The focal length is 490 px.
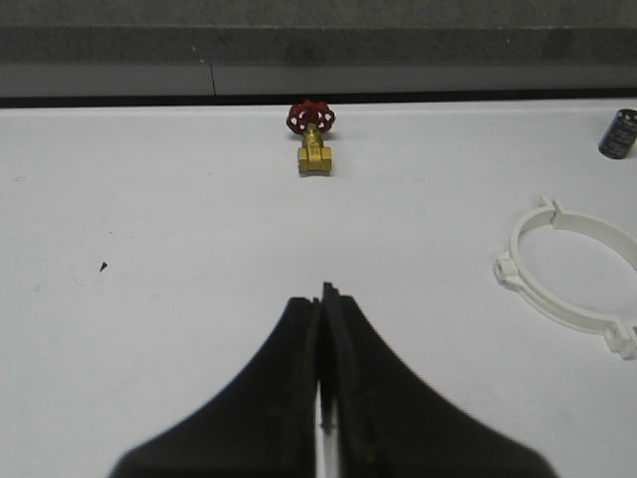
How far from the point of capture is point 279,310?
0.39 metres

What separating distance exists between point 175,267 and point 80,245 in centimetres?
9.0

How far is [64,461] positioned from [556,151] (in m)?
0.53

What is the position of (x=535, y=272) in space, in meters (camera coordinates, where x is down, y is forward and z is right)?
(0.048, 0.427, 0.188)

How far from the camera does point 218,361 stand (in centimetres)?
36.2

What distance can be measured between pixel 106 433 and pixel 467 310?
0.916 feet

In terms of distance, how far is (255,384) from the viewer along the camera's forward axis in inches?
3.12

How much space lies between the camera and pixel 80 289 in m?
0.40

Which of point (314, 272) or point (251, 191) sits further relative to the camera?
point (251, 191)

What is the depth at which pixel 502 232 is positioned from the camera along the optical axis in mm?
458

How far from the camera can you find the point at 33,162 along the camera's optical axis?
50.1 cm

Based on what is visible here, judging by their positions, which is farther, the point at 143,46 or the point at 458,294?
the point at 143,46

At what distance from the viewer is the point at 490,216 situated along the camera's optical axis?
1.545ft

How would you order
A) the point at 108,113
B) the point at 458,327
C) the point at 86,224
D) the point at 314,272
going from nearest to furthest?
the point at 458,327
the point at 314,272
the point at 86,224
the point at 108,113

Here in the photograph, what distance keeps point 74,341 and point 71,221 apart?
0.415ft

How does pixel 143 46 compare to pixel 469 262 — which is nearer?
pixel 469 262

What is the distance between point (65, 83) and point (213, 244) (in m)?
0.28

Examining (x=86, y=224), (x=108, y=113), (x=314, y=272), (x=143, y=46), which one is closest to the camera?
(x=314, y=272)

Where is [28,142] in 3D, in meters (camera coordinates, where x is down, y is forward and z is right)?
(-0.078, 0.521, -0.308)

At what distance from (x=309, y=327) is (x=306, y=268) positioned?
31.9 centimetres

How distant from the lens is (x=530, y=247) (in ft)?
1.47

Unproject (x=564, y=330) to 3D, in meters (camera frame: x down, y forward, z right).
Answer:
(0.089, 0.388, 0.194)

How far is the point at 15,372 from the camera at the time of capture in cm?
35.2
